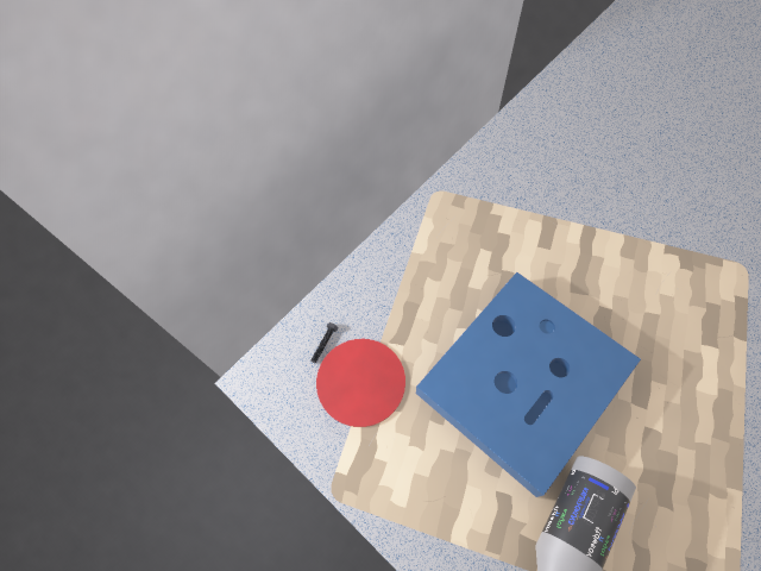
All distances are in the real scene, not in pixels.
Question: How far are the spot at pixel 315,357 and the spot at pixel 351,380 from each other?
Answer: 1.9 inches

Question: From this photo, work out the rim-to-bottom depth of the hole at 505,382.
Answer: 0.3 inches

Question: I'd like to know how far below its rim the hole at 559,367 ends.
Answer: 0.7 inches

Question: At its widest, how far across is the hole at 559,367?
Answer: 0.9 inches

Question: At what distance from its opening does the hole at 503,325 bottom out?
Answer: 0.7 inches

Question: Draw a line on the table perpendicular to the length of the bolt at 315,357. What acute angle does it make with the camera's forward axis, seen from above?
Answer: 65 degrees

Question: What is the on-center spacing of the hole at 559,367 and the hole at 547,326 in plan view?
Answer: 1.9 inches

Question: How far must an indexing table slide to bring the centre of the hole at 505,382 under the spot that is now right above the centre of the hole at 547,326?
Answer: 3.2 inches

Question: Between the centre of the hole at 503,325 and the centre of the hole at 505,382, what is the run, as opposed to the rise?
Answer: 2.5 inches

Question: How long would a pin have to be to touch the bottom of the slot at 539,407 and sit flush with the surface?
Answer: 0.4 inches

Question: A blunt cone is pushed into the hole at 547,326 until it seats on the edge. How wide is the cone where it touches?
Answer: 0.7 inches

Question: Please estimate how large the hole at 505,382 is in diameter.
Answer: 1.0 inches

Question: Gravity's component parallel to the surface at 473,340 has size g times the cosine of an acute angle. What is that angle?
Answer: 90 degrees

